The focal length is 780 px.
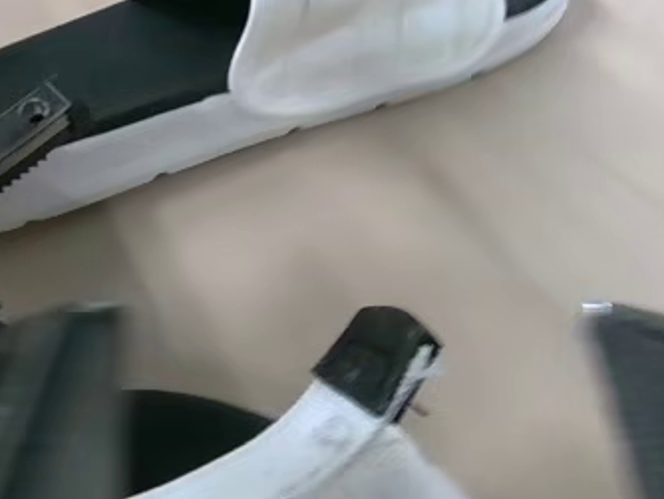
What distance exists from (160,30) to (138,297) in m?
0.101

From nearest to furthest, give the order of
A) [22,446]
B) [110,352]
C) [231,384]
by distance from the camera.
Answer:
[22,446]
[110,352]
[231,384]

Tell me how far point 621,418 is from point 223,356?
131mm

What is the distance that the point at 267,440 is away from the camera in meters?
0.131

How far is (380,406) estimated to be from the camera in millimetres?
130

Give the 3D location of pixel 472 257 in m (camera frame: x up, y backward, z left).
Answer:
(-0.002, -0.234, -0.041)

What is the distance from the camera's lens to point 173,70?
25.4 centimetres

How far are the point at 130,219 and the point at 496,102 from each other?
0.449 feet

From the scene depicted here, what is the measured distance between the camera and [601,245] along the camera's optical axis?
23.6 cm

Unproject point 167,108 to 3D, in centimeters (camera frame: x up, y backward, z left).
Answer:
(4.4, -24.3, 5.2)

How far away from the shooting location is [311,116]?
0.870 ft

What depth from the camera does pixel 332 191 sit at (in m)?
0.257

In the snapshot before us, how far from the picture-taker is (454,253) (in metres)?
0.235

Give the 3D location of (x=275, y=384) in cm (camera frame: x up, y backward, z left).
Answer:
(-3.6, -20.5, 1.5)

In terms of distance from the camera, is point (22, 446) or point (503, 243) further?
point (503, 243)

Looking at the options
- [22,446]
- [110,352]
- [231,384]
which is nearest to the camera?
[22,446]

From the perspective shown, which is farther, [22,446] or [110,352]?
[110,352]

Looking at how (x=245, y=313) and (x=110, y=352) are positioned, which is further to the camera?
(x=245, y=313)

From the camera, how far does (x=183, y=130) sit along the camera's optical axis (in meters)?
0.247

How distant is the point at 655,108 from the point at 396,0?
102mm

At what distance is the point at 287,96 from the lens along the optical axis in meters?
0.255

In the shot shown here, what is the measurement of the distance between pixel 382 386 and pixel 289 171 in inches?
5.65

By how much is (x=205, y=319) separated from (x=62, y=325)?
5.40 inches
